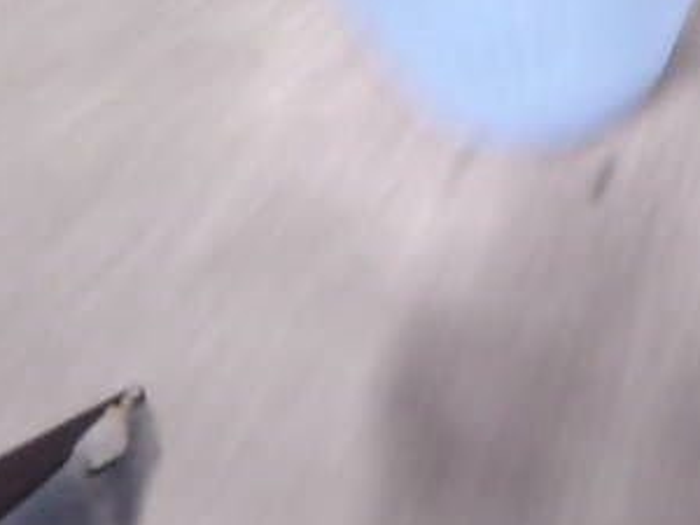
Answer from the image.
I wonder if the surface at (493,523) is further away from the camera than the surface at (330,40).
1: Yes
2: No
2: No
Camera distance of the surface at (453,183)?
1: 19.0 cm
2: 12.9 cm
1: 19.0 cm
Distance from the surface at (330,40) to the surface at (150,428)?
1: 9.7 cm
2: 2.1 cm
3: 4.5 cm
1: 9.7 cm
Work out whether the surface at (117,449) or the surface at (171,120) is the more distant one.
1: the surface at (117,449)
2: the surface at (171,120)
2: the surface at (171,120)
